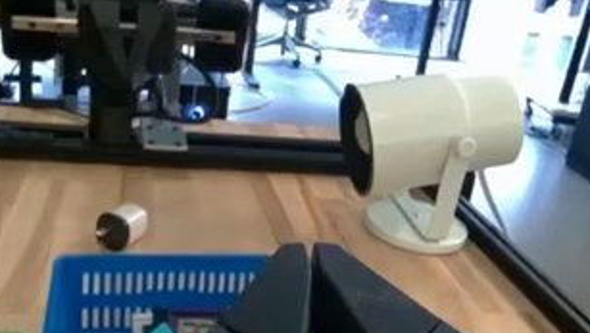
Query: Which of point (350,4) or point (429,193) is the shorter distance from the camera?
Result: point (429,193)
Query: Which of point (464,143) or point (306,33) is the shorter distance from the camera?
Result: point (464,143)
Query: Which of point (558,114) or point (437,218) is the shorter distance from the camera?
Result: point (437,218)
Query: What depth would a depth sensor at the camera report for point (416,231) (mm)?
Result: 616mm
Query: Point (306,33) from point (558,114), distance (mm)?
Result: 1689mm
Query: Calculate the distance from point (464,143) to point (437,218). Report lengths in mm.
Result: 76mm
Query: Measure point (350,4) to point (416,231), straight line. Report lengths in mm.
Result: 3877mm
